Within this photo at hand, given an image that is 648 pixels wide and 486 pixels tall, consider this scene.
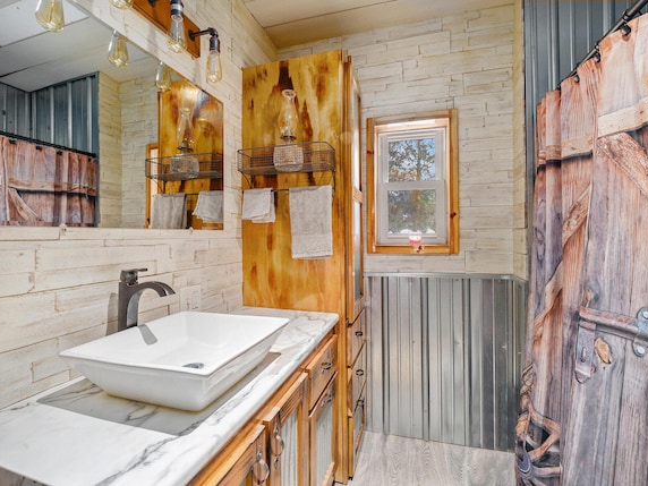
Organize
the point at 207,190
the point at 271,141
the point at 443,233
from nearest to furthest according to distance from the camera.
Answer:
the point at 207,190 → the point at 271,141 → the point at 443,233

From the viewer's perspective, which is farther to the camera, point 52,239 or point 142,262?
point 142,262

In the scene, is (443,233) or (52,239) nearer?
(52,239)

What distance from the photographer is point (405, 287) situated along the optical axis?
206 cm

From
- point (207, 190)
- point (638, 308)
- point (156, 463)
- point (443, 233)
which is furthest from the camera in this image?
point (443, 233)

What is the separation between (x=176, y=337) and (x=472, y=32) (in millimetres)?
2347

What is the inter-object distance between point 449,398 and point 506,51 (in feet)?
7.16

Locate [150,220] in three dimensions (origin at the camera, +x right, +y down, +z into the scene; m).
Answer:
(-0.64, -0.08, 1.16)

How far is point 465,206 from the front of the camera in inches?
78.1

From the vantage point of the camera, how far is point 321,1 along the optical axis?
6.12 feet

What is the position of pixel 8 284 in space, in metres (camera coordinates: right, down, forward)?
(-0.76, 0.10, 0.76)

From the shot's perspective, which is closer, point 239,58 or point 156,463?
point 156,463

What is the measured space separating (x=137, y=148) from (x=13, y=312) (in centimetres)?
61

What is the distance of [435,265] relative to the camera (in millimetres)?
2018

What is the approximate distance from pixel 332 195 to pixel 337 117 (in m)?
0.41

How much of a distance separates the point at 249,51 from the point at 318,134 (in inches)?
29.8

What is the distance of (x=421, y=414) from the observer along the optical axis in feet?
6.67

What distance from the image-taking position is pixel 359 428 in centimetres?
195

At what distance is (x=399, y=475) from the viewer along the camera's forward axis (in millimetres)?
1746

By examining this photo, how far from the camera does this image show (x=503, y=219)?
1916 mm

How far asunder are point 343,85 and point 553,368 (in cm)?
163

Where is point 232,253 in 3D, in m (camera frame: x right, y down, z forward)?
(-0.49, 0.06, 1.70)

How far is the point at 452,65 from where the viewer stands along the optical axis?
1.99 m
